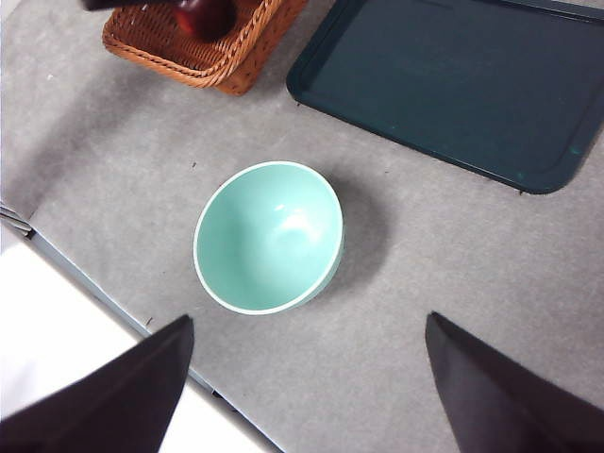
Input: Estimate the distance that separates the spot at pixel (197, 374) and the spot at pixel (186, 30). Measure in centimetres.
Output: ~35.0 centimetres
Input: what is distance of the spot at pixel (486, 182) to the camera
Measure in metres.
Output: ~0.329 metres
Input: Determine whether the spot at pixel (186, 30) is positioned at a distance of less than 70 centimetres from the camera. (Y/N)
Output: Y
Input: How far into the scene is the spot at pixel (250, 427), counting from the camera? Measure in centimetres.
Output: ~32.8 centimetres
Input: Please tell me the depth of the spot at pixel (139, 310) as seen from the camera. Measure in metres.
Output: ~0.396 metres
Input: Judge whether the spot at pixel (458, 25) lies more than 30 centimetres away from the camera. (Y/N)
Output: Y
